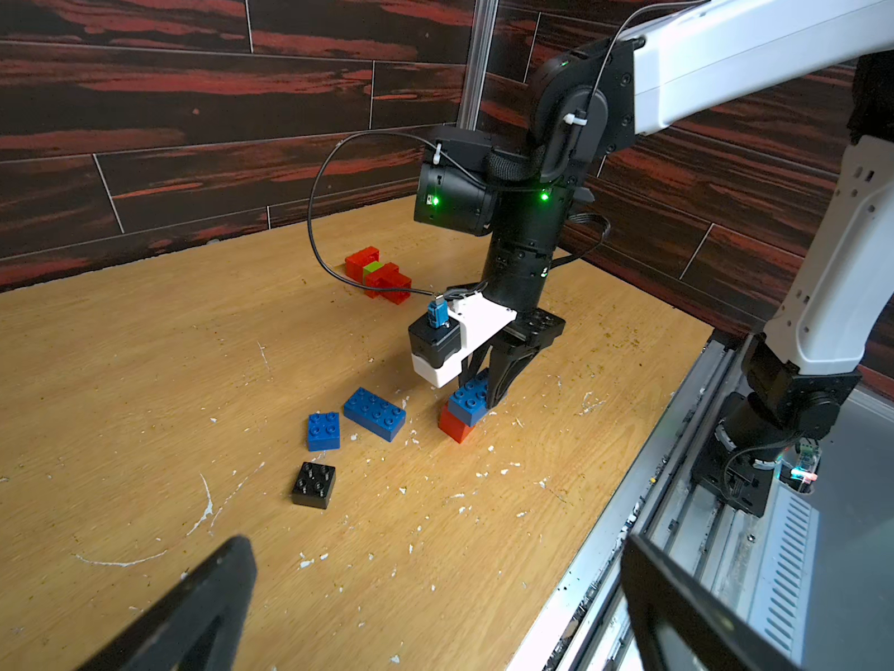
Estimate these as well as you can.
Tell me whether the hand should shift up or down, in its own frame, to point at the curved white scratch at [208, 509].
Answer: down
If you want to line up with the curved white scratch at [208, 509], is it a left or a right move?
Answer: left
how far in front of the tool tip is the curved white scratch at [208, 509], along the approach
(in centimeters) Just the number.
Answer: 17.3
